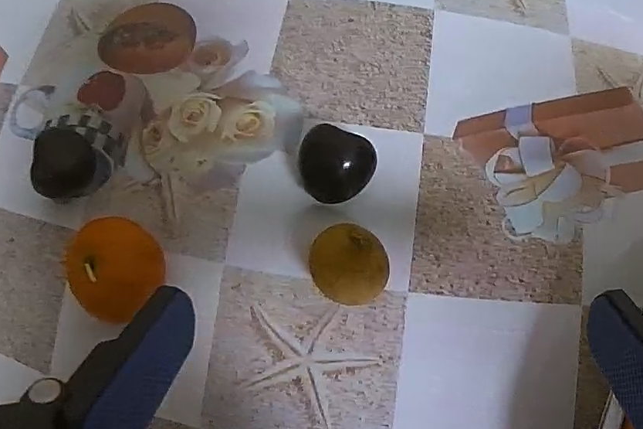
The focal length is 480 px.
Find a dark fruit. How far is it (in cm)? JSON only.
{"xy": [337, 162], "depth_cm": 15.5}
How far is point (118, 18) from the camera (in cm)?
19.7
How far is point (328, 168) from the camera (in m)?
0.16
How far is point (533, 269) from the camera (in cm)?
16.5
